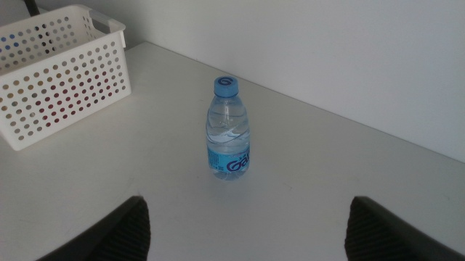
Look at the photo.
the bottle - width	6 cm.
the bottle z distance from camera	44 cm.
